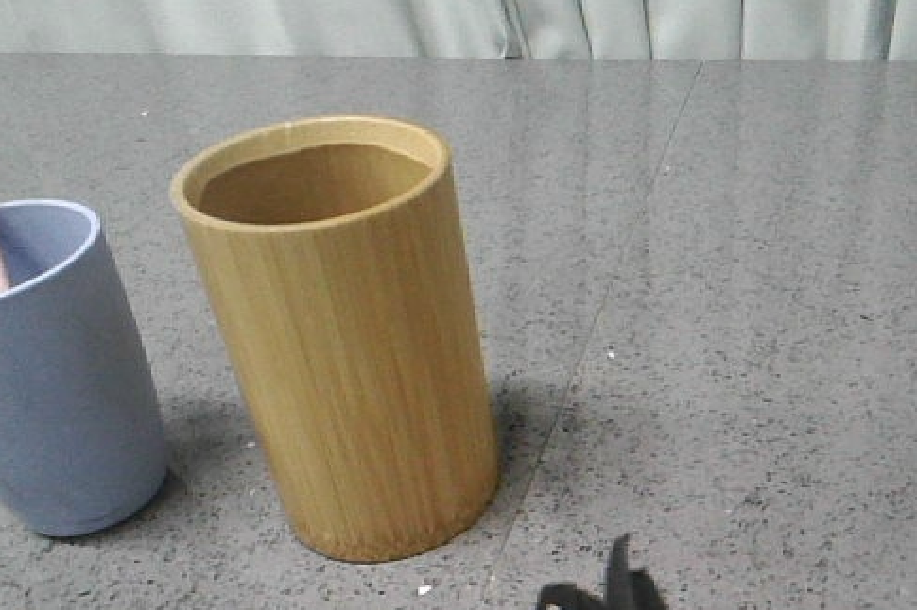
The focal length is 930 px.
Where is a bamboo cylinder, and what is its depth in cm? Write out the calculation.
Location: (343, 178)
Edge pixels: (292, 123), (442, 540)
Size in the image = sqrt((442 - 292)^2 + (540 - 123)^2) = 443 px
Actual size: about 15.0 cm
Depth = focal length * actual size / size in the image = 930 * 15.0 / 443 = 31.5 cm
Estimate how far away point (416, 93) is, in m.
0.712
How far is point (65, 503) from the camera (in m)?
0.328
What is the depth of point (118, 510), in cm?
34.2
